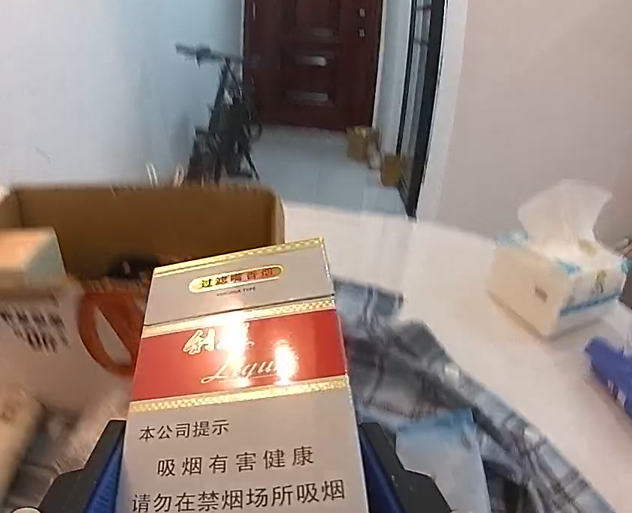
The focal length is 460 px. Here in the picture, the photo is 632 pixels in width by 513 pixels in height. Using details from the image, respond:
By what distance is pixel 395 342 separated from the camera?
1.042 ft

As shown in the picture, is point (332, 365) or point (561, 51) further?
point (561, 51)

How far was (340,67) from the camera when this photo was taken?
3896mm

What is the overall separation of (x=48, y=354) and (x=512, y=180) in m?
1.640

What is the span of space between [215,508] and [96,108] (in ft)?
5.619

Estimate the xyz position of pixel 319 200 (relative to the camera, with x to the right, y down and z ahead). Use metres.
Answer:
(0.024, -0.327, 2.702)

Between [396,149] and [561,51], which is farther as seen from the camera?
[396,149]

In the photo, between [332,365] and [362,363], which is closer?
[332,365]

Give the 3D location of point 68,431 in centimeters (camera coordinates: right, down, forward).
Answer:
(-13.7, 9.7, 21.8)

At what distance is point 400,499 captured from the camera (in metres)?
0.079

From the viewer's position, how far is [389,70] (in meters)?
3.512

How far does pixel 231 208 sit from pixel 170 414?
0.224 metres

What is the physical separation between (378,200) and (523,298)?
2451mm

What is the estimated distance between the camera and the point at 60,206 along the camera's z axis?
12.04 inches

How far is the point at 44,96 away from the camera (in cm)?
114.7

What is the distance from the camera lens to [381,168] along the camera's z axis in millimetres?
3197

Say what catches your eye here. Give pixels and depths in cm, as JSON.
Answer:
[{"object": "tissue box", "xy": [555, 275], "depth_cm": 36.4}, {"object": "open cardboard box", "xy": [61, 290], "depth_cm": 19.3}]

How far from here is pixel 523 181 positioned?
1.561 metres
